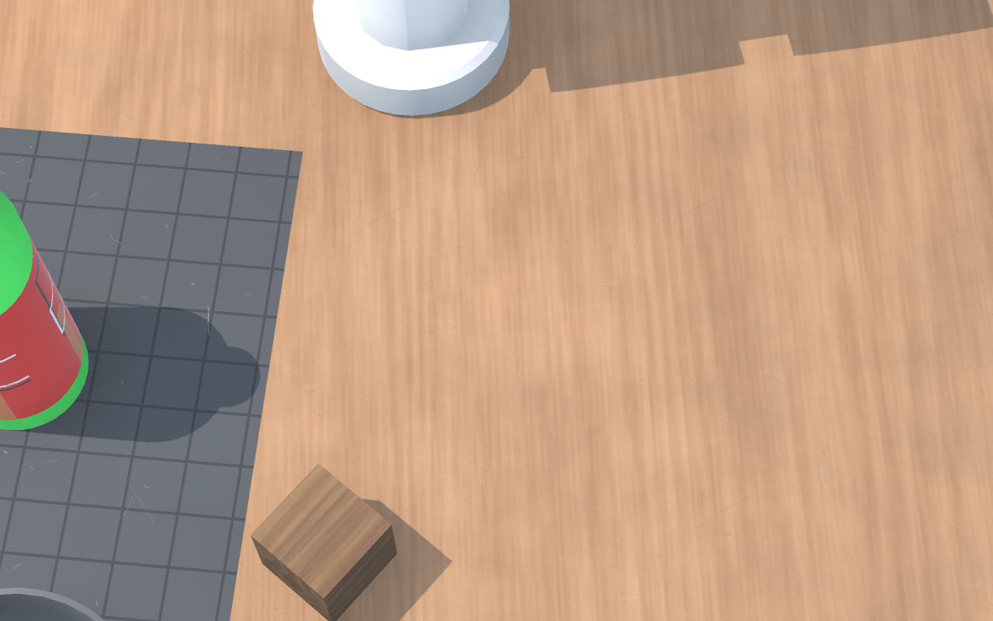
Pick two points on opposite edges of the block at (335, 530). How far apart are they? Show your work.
Real span ≈ 5.8 cm
Endpoints: (286, 585), (363, 500)
Span in pixels = √((363 − 286)² + (585 − 500)²) = 115 px
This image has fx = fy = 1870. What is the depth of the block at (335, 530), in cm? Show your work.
Depth = focal length × real span ÷ span in pixels = 1870 × 5.8 ÷ 115 = 94.3 cm
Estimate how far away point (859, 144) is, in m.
1.032
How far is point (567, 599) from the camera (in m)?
0.927
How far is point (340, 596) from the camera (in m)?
0.901
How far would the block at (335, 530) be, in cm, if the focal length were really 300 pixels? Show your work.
Depth = focal length × real span ÷ span in pixels = 300 × 5.8 ÷ 115 = 15.1 cm
